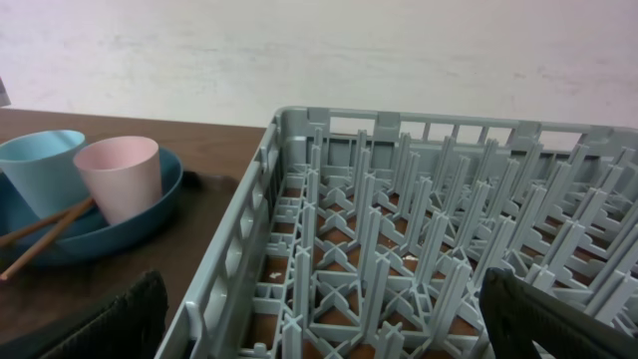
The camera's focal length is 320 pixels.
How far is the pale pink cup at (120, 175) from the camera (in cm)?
29.9
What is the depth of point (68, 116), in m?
0.636
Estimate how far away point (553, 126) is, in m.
0.421
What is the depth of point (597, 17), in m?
0.490
